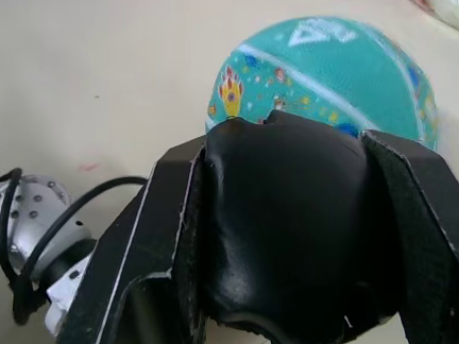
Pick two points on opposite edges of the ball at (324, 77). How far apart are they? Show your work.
Physical span ~ 15.6 cm
Opposite edges: (220, 69), (430, 86)
Span in the image = sqrt((430 - 220)**2 + (86 - 69)**2) = 211 px
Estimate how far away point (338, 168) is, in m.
0.079
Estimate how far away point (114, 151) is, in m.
0.440
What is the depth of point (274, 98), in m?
0.286
